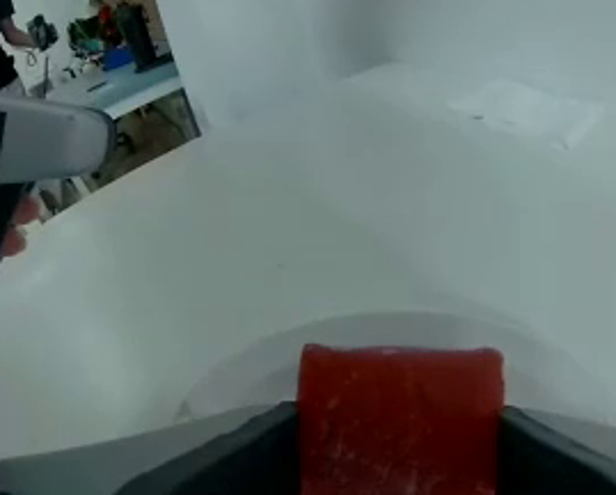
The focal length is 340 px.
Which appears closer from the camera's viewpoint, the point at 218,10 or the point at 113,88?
the point at 218,10

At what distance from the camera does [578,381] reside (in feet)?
0.384

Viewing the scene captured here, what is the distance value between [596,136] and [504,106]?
0.323ft

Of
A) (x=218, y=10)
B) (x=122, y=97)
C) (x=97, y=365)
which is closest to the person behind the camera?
(x=97, y=365)

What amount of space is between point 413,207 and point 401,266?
0.176 feet

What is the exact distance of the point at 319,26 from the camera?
1.909 ft

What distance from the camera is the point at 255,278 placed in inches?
8.84

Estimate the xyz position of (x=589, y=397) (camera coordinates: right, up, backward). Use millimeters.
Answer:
(117, -68, -110)

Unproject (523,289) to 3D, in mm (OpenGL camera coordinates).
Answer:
(112, -24, -158)

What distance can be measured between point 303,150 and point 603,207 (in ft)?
0.842

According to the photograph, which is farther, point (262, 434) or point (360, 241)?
point (360, 241)

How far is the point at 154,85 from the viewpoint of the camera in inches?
37.38

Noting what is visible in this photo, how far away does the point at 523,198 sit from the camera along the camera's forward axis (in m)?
0.202

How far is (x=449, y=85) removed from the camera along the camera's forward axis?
0.359 meters

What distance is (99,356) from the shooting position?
0.712ft

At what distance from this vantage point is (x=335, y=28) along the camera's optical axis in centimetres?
54.7

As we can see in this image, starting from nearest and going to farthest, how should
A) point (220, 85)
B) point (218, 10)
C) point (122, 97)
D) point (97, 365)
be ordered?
1. point (97, 365)
2. point (218, 10)
3. point (220, 85)
4. point (122, 97)

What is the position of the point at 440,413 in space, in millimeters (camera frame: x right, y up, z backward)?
(38, -51, -94)

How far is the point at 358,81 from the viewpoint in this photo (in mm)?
428

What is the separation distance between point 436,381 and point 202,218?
0.233 m

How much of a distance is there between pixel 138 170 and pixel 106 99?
2.440 feet

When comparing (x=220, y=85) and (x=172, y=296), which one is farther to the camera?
(x=220, y=85)

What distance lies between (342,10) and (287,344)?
1.793 feet
